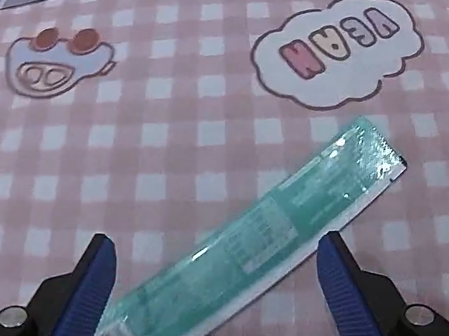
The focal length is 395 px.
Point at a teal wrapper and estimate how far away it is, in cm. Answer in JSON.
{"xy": [246, 249], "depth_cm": 14.0}
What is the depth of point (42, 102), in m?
0.183
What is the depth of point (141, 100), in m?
0.179
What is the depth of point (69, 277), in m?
0.090
